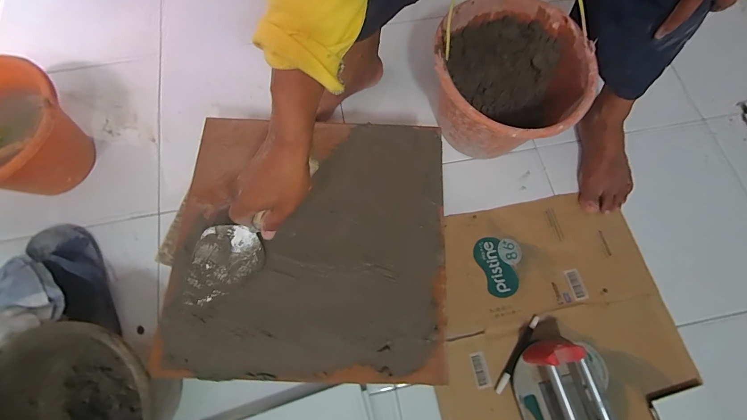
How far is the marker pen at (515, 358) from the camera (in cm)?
58.2
